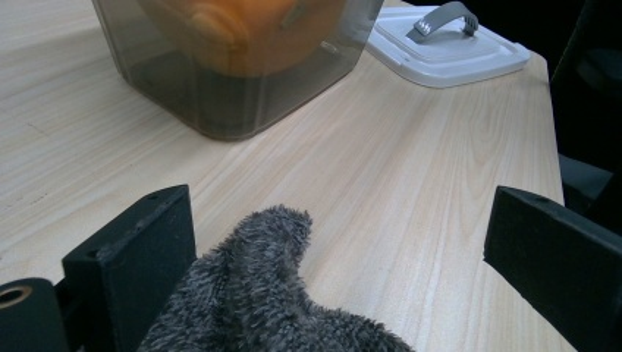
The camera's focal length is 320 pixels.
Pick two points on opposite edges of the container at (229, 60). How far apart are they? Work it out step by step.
Real span ≈ 18.7 cm
Edge pixels: (119, 70), (349, 70)
Apparent span = 349 − 119 = 230 px
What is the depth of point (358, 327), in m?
0.119
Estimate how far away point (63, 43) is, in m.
0.258
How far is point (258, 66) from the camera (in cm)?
17.6
